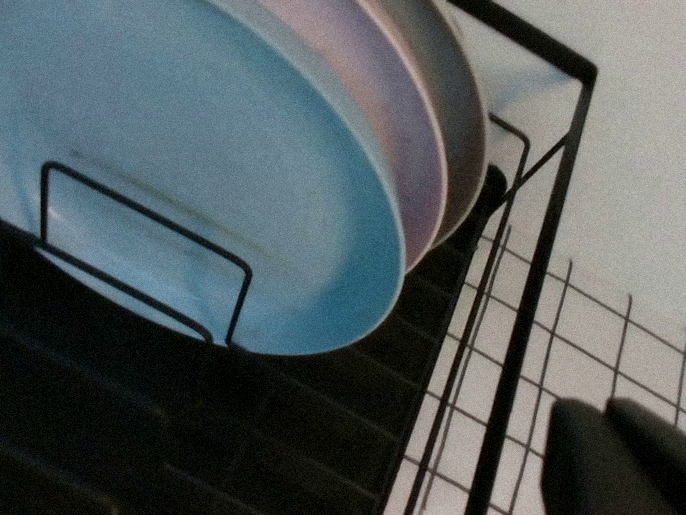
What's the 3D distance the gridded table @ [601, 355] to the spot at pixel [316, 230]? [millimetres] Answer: 308 mm
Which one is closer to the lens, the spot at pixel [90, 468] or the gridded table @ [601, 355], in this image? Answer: The spot at pixel [90, 468]
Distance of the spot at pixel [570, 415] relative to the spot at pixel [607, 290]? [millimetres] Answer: 431 mm
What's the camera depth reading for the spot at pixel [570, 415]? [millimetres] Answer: 106 mm
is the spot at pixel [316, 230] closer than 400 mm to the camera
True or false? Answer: True
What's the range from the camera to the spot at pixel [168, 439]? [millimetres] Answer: 315 mm
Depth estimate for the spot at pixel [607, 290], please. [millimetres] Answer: 501 mm
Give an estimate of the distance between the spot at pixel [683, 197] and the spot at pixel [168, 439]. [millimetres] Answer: 347 mm
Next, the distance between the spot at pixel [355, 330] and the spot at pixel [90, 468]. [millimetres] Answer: 140 mm
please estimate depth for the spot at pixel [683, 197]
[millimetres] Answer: 421 mm
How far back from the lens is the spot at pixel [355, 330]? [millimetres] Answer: 262 mm
